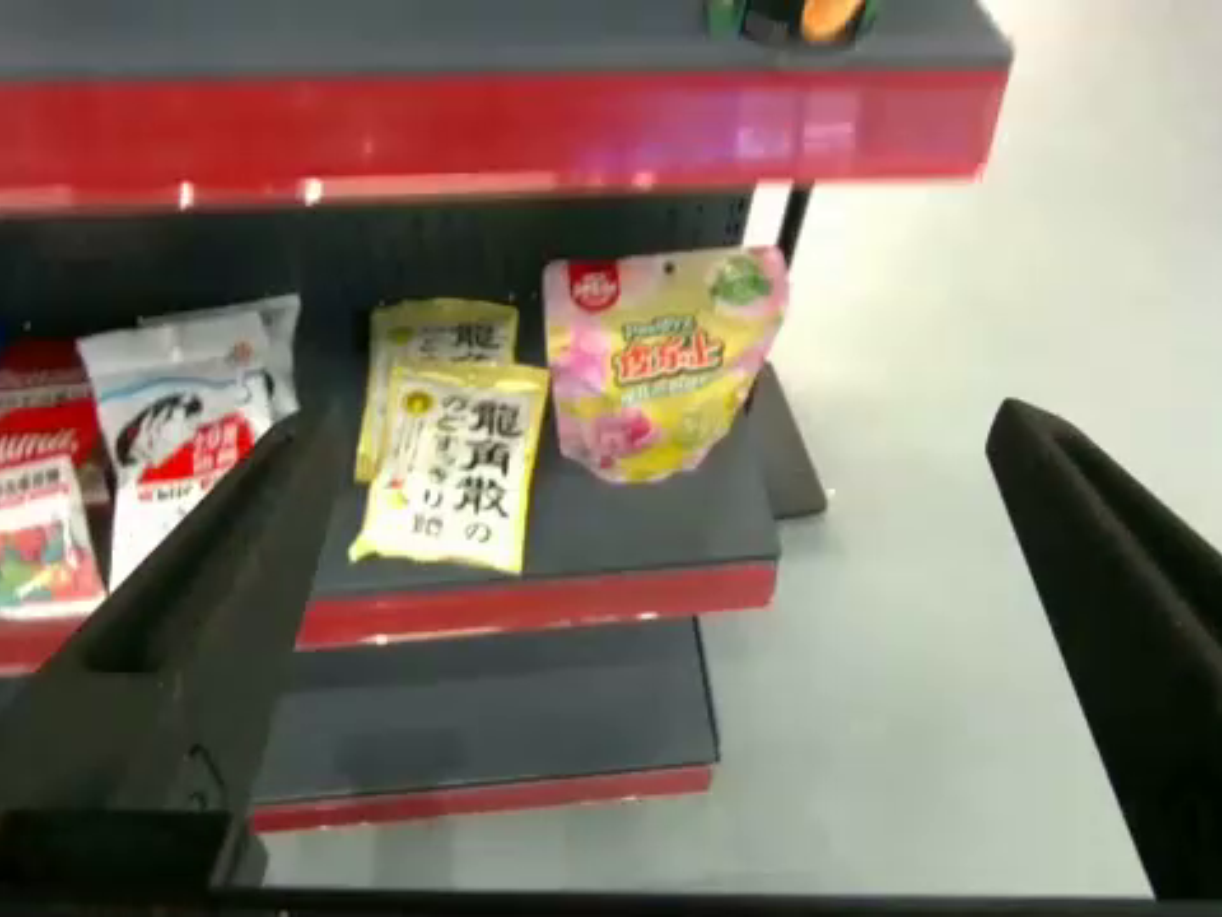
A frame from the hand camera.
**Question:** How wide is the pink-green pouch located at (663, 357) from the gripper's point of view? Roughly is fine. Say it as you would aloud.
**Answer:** sixteen centimetres

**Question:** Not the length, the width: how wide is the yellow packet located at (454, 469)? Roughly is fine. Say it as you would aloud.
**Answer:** twelve centimetres

